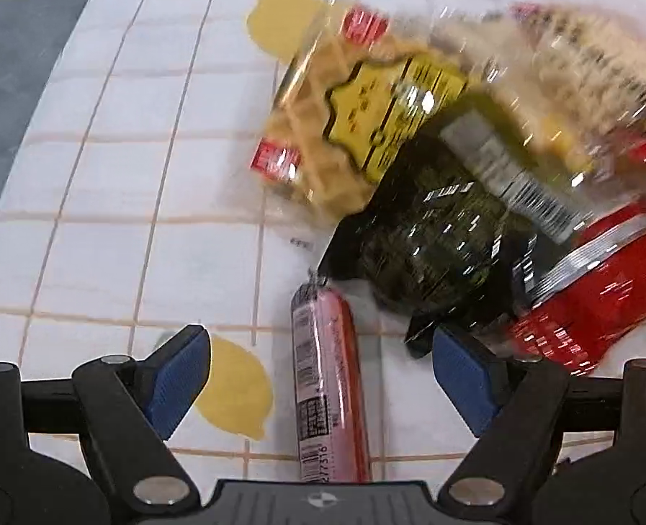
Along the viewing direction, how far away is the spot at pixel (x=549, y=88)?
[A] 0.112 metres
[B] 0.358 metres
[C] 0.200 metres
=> C
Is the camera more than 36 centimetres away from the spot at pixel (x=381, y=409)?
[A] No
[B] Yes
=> A
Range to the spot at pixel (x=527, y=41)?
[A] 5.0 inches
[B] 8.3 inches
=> B
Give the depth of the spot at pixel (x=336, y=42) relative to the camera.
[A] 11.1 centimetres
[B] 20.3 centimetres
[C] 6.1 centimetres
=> B
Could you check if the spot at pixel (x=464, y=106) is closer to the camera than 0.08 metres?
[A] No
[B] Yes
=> A
